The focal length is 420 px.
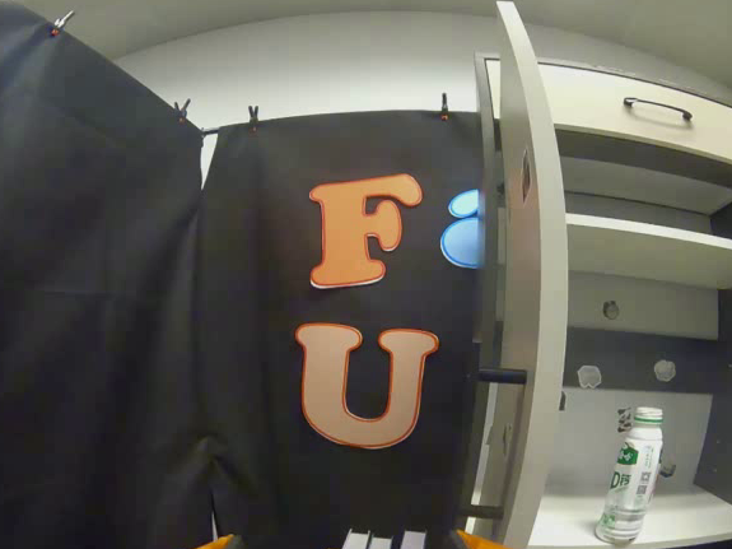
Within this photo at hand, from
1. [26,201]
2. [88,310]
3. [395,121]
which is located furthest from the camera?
[395,121]

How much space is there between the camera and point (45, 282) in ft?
1.768

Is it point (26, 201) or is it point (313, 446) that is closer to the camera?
point (26, 201)

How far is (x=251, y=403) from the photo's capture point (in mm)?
938

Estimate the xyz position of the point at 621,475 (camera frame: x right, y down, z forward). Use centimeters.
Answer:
(33.2, 26.6, 37.9)

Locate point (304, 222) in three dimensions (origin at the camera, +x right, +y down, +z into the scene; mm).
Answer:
(-158, -159, 1056)

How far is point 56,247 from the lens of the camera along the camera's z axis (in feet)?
1.887

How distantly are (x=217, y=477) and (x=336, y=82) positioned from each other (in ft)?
4.560

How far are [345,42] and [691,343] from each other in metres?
1.464

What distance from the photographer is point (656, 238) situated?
0.460 metres

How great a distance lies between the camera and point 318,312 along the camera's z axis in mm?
970

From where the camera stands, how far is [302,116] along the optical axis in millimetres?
1208

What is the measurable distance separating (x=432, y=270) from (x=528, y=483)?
76.6 centimetres

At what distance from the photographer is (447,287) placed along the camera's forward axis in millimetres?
909

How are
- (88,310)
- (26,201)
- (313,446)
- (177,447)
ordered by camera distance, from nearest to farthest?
1. (26,201)
2. (88,310)
3. (177,447)
4. (313,446)

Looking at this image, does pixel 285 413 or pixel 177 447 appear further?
pixel 285 413

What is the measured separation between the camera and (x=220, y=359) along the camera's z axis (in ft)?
3.076

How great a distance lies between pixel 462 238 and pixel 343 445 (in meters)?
0.620

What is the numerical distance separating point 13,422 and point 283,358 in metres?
0.654

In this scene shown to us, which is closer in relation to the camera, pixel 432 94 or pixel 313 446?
pixel 313 446

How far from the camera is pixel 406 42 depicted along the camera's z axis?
1.224m

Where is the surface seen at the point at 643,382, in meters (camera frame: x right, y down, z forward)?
(0.530, 0.201, 0.615)

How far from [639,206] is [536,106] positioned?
0.642 metres
